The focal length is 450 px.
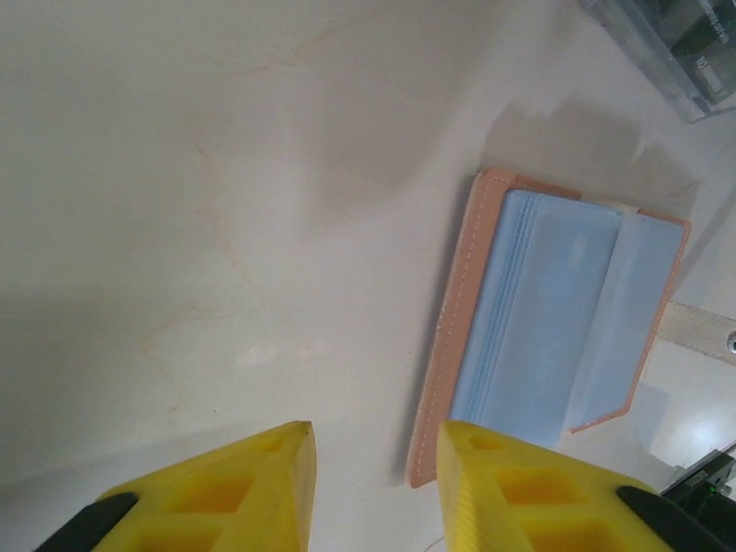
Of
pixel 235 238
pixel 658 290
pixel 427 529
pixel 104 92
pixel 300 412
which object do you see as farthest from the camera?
pixel 658 290

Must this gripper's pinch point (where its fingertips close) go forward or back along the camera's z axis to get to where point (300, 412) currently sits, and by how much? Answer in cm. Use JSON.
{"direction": "forward", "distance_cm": 2.5}

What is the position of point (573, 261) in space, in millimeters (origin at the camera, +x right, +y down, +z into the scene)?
(70, -5, 155)

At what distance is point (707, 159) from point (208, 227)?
249 millimetres

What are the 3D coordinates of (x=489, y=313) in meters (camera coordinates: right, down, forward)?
(0.037, 0.012, 0.140)

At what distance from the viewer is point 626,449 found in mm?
279

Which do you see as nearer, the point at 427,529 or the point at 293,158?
the point at 293,158

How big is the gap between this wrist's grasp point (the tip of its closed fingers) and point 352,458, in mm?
47

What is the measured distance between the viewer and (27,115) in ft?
0.23

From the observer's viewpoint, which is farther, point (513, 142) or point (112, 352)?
point (513, 142)

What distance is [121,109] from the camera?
77mm

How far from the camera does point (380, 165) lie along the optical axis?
0.365ft

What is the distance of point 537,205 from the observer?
0.445ft

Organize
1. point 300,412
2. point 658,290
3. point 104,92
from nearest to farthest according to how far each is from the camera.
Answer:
point 104,92 → point 300,412 → point 658,290

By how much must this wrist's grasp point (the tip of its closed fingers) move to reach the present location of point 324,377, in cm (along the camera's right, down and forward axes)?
(-1.3, -0.8, 2.7)

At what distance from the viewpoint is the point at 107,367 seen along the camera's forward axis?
8.7 cm

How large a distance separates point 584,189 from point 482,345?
0.07m

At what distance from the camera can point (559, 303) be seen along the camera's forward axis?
0.16 meters

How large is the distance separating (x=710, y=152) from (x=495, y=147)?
0.538 ft

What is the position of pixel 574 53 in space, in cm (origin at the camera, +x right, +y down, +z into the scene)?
(6.5, -7.0, 14.2)

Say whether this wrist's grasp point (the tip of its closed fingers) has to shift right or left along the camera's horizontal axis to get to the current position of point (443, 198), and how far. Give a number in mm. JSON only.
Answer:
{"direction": "right", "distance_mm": 19}

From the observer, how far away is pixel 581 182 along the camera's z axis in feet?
0.54

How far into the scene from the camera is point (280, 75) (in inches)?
3.57

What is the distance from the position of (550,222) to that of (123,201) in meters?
0.12

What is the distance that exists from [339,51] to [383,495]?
0.13 m

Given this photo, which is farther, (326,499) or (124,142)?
(326,499)
